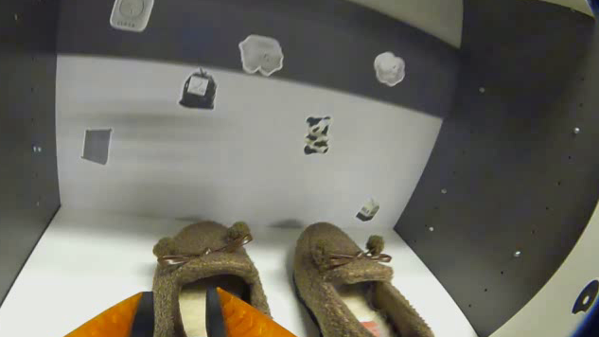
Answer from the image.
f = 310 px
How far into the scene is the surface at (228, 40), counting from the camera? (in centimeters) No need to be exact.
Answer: 28 cm or so.
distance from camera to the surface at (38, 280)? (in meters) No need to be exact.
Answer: Looks like 0.18 m.
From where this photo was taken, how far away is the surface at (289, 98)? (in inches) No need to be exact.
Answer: Close to 13 in.
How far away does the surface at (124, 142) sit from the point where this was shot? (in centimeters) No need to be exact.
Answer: The surface at (124, 142) sits about 28 cm away.
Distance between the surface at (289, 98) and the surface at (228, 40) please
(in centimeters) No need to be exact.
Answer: Somewhere around 10 cm.
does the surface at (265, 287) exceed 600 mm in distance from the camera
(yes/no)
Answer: no
